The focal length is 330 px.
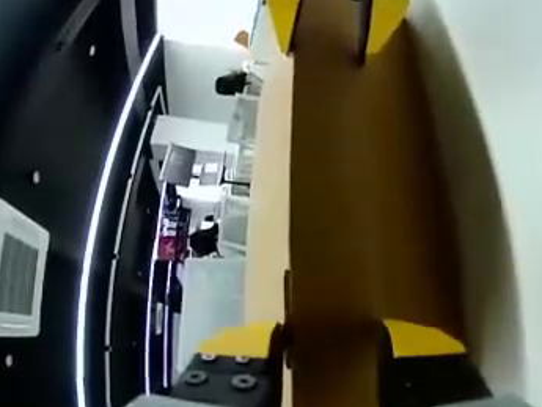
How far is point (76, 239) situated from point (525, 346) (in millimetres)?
4246

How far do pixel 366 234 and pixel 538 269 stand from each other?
7.9 cm

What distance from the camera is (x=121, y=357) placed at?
4617 mm

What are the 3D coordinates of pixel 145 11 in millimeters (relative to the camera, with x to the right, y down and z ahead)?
(-2171, -3011, 4444)

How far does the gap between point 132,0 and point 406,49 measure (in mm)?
5156

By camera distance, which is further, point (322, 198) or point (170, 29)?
point (170, 29)

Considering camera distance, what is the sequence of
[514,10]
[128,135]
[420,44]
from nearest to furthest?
[514,10]
[420,44]
[128,135]

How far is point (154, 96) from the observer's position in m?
5.652

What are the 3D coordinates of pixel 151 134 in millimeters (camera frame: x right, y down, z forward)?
(-2256, -1236, 5795)

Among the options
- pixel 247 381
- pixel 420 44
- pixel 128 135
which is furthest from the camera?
pixel 128 135

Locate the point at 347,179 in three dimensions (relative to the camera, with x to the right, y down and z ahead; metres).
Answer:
(0.036, -0.011, 0.153)

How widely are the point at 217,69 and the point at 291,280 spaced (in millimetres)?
6068

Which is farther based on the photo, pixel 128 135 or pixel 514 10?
pixel 128 135

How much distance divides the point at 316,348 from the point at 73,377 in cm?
429.7

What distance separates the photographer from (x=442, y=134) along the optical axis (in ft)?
0.579

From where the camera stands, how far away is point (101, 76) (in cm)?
374.9

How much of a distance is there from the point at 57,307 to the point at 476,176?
394.4 centimetres

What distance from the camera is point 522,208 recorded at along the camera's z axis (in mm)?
113

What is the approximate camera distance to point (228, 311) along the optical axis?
3.840 ft

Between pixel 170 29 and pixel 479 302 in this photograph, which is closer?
pixel 479 302

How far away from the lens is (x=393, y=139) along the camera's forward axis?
0.169 meters

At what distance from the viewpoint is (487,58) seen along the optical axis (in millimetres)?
136

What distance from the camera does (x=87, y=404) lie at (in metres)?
3.270
